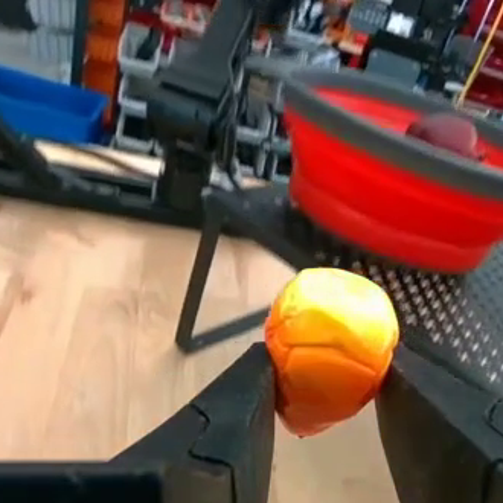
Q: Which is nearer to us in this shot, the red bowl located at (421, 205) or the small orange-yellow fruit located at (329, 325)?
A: The small orange-yellow fruit
